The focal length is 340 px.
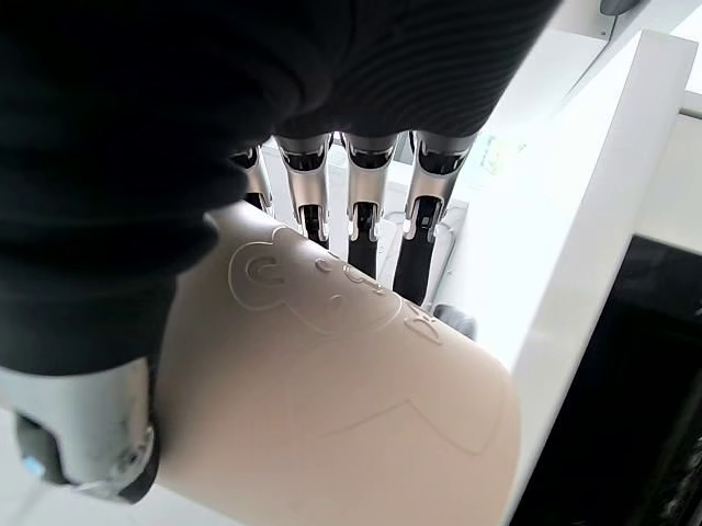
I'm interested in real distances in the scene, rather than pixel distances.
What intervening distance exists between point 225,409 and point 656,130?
39.0 cm

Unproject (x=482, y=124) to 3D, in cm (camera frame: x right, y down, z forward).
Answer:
(3.7, -3.9, 8.8)

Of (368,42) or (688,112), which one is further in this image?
(688,112)

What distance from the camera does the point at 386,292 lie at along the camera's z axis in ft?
0.36

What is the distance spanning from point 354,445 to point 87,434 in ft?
0.19

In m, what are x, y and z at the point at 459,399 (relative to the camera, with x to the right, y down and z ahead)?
(0.033, 0.032, 0.094)

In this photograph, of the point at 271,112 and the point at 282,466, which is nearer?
the point at 271,112

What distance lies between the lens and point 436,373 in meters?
0.10

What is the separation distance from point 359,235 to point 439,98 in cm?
9.4

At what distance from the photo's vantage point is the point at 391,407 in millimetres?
90

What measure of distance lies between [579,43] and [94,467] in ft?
2.04

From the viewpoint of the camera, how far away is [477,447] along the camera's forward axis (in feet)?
0.29

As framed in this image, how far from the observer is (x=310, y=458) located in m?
0.09

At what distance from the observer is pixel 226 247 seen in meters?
0.10

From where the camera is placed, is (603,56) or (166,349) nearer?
(166,349)

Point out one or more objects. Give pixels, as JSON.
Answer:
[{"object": "cup", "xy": [330, 407]}]

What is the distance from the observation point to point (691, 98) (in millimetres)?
287

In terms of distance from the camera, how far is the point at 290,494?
0.08 metres
